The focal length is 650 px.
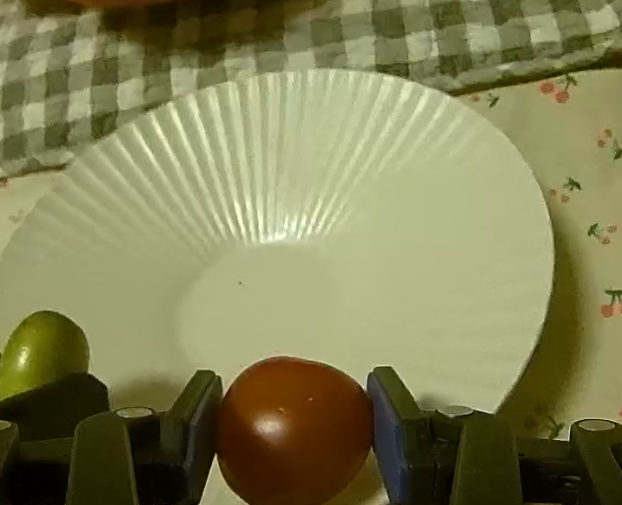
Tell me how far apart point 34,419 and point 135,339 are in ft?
0.282

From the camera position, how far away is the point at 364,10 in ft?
1.026

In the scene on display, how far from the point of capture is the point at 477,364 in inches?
7.09

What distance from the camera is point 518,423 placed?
197mm

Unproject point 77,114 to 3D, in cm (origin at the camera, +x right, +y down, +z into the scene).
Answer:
(-12.7, -7.5, 33.3)

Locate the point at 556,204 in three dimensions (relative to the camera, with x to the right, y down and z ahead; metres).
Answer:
(0.102, -0.019, 0.256)

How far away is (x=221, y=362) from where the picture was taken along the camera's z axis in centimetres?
23.7

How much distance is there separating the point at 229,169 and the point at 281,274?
56 millimetres

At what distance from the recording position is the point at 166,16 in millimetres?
339

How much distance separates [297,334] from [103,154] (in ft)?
0.409

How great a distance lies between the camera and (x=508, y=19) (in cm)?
29.3

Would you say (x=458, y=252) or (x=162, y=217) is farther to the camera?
(x=162, y=217)

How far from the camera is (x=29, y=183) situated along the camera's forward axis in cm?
34.2

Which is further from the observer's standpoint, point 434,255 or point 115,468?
point 434,255

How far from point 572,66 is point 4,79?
1.024 ft

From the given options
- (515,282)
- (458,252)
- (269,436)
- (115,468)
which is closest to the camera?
(115,468)

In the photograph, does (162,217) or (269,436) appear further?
(162,217)

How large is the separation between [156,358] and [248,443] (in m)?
0.125

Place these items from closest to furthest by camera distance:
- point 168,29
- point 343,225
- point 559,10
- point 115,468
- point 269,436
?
point 115,468, point 269,436, point 343,225, point 559,10, point 168,29

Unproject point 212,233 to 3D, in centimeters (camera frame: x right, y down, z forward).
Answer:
(-4.2, -0.8, 27.4)

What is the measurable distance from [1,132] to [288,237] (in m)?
0.197

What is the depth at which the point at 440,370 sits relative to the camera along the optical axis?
0.189 meters

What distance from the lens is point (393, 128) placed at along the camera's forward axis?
0.853 feet
